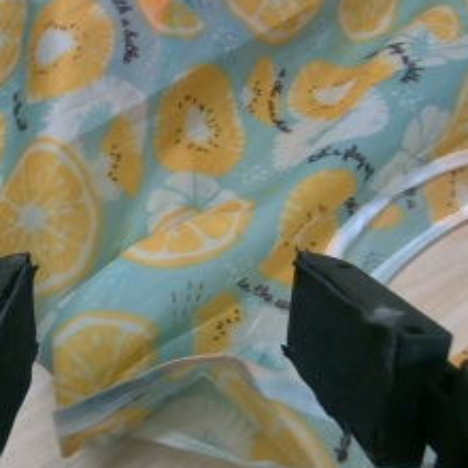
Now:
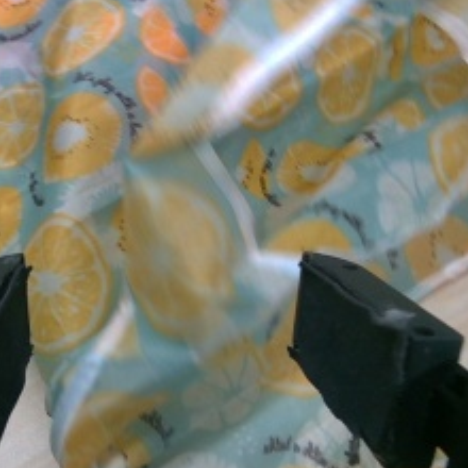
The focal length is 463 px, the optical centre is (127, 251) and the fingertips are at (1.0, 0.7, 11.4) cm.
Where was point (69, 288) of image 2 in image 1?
[54, 223]
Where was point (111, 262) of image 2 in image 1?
[101, 193]
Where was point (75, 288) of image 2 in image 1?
[61, 223]
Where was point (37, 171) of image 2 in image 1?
[20, 91]
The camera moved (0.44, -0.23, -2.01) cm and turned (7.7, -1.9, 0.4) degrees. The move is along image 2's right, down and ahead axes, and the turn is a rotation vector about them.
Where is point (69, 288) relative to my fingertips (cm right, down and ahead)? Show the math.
Same point in image 1: (54, 223)
Lens distortion: small
Corrected for the turn = (54, 223) rotated by (-7.7, 1.9, -0.4) degrees = (70, 286)
Disparity in y = 286 - 288 = -2 px, too small to triangulate
Depth ~ 19.4 cm
Right of the camera = (x - centre x) * depth / focal length = (69 - 127) * 19.4 / 463 = -2.4 cm
Down from the camera = (y - centre y) * depth / focal length = (288 - 251) * 19.4 / 463 = 1.6 cm
From the fingertips = (right, down, depth) - fingertips = (-2.4, 1.6, 19.4) - (1.0, 0.7, 11.4) = (-3.4, 0.9, 8.0) cm
Is that point where the fingertips would close? no
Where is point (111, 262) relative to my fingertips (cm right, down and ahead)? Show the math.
Same point in image 1: (101, 193)
Lens distortion: small
Corrected for the turn = (101, 193) rotated by (-7.7, 1.9, -0.4) degrees = (116, 256)
Disparity in y = 256 - 262 = -6 px, too small to triangulate
Depth ~ 20.1 cm
Right of the camera = (x - centre x) * depth / focal length = (111 - 127) * 20.1 / 463 = -0.7 cm
Down from the camera = (y - centre y) * depth / focal length = (262 - 251) * 20.1 / 463 = 0.5 cm
From the fingertips = (right, down, depth) - fingertips = (-0.7, 0.5, 20.1) - (1.0, 0.7, 11.4) = (-1.7, -0.2, 8.7) cm
Is that point where the fingertips would close? no
